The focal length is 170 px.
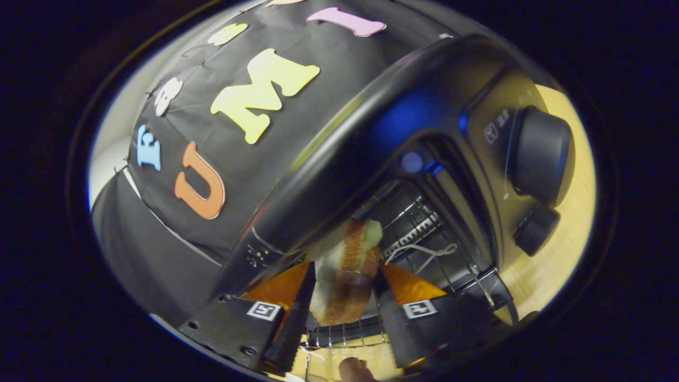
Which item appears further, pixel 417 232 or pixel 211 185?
pixel 211 185

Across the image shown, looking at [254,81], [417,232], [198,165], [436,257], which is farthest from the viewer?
[198,165]

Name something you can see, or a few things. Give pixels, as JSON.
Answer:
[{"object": "wire rack", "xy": [418, 223]}, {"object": "toaster oven", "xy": [371, 122]}]

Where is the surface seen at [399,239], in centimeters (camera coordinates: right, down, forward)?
(7.8, 6.7, 23.0)

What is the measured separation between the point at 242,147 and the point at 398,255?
1.852 ft

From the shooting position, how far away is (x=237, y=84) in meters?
0.400

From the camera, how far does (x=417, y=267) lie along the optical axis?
6.84 inches

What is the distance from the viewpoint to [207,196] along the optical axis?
546 mm

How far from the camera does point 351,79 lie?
0.390 meters

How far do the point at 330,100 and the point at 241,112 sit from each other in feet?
1.019

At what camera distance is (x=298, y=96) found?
16.60 inches

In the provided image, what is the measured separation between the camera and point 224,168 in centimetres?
50.8

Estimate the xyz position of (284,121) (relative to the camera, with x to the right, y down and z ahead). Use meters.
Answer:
(-0.179, -0.260, 0.452)

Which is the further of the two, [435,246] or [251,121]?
[251,121]

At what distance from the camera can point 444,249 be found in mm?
162

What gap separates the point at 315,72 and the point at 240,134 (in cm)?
33.1

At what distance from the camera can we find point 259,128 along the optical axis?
46.0cm

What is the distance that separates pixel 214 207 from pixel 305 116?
53.4 centimetres
